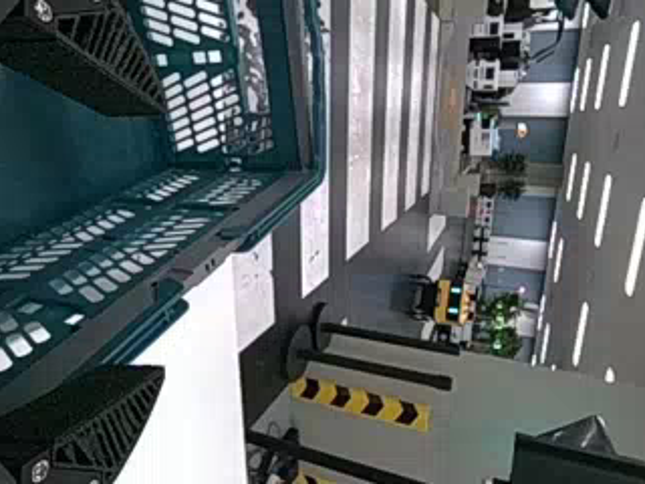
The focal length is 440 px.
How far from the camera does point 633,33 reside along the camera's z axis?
21.977 feet

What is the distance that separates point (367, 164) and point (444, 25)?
3395mm

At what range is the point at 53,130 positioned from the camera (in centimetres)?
31.0

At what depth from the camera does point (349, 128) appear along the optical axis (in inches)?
116.71

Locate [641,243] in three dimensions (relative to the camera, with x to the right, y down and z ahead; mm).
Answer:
(3885, 12, 5219)

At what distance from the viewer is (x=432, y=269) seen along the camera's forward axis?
739.3cm

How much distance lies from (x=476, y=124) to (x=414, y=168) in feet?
12.802

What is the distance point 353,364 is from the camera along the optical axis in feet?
7.778

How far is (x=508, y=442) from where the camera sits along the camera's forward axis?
2173mm

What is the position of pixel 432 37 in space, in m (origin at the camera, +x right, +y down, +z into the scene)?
(1.300, -2.427, 5.125)

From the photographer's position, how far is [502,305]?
9.868 m

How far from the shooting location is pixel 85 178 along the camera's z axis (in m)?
0.334

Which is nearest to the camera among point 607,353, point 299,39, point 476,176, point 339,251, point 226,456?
point 299,39

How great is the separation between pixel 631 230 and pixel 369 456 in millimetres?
5180

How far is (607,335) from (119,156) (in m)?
7.309

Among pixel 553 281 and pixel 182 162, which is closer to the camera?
pixel 182 162

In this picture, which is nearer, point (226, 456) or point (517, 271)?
point (226, 456)

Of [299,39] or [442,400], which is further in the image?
[442,400]

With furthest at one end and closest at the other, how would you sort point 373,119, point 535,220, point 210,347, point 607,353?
point 535,220 → point 607,353 → point 373,119 → point 210,347

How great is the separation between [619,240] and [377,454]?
5.567 m

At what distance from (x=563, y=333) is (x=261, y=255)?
9.277 m

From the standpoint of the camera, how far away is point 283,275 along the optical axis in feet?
7.595

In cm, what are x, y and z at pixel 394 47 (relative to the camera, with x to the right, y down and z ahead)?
(61.1, -166.5, 370.9)
